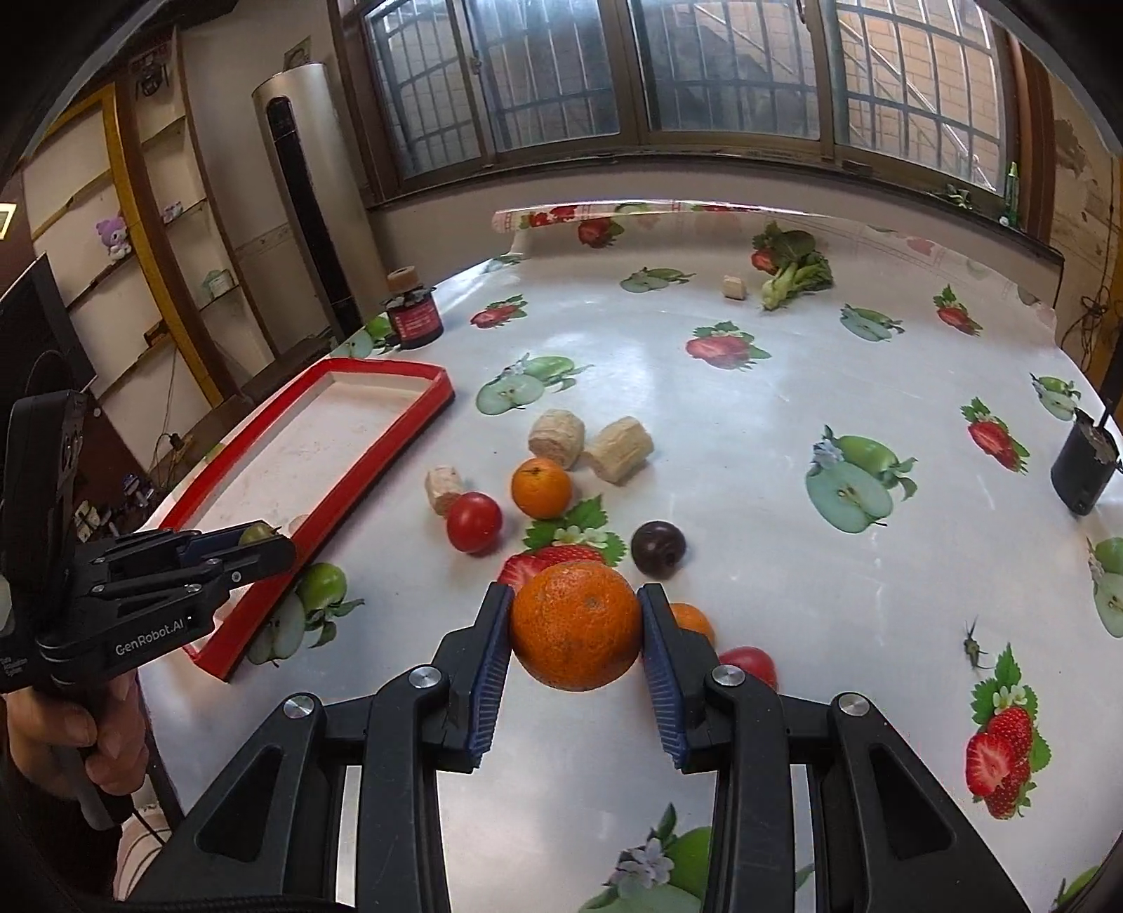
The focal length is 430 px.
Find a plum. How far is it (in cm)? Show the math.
Position in the image: (658, 550)
Edge pixels: (638, 568), (678, 528)
Apparent size = √((678 - 638)² + (568 - 528)²) = 57 px
True size ≈ 2.7 cm
Distance = focal length · true size / apparent size = 430 · 2.7 / 57 = 20.4 cm
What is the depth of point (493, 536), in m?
0.232
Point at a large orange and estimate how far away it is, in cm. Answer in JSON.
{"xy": [574, 624], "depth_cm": 10.2}
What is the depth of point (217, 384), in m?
1.511
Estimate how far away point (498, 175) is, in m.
1.320
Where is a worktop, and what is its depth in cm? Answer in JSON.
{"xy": [738, 436], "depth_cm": 27.2}
